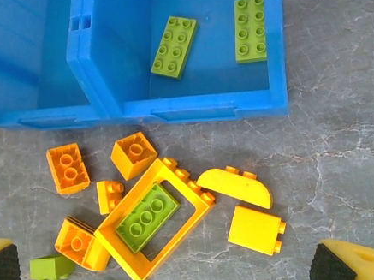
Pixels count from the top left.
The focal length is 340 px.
gap between jaw tips and the bright blue rectangular plastic bin at (x=177, y=107)?
I estimate 19.9 centimeters.

